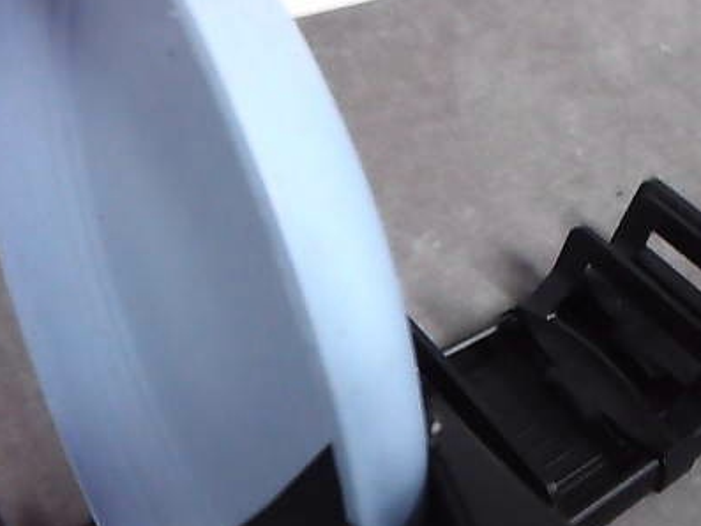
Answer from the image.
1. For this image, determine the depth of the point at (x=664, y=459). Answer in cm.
36.8 centimeters
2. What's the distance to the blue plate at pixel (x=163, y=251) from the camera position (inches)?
7.4 inches
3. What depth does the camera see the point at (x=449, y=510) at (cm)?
10.0 centimeters
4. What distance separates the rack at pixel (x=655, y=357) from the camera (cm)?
40.2 centimeters
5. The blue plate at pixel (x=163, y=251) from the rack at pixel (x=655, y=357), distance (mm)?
297 millimeters
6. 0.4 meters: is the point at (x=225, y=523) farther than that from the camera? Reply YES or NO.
NO
